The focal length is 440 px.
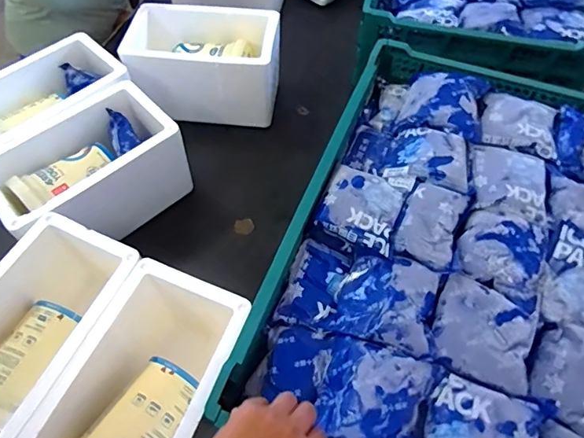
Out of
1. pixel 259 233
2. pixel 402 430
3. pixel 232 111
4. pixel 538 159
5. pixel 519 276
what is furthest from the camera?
pixel 232 111

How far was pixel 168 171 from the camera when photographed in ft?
2.139

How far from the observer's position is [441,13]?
75.2 centimetres

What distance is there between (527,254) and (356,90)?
313 mm

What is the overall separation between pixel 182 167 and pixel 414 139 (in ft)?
1.138

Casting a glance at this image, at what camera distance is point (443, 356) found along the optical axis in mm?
469

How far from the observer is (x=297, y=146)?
0.801 metres

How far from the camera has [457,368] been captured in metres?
0.466

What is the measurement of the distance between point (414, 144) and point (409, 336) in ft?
0.909

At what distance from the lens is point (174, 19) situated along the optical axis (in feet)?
2.525

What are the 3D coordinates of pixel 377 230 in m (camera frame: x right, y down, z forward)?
(0.102, 0.012, 0.535)

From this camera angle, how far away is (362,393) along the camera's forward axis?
0.442 meters

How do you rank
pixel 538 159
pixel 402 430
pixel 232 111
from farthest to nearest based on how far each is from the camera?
pixel 232 111 > pixel 538 159 > pixel 402 430

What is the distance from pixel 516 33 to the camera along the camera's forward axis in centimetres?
72.9

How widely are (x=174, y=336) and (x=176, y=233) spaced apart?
186 millimetres

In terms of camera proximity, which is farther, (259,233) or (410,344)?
(259,233)

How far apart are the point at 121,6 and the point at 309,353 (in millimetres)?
950

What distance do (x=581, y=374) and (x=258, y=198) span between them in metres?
0.489

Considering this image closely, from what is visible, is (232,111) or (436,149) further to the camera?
(232,111)

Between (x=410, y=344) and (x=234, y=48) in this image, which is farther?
(x=234, y=48)

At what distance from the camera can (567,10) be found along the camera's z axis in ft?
2.469

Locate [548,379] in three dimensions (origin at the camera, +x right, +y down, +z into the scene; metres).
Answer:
(0.258, 0.161, 0.467)

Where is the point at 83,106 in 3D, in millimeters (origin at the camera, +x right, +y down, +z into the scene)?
(-311, -168, 638)
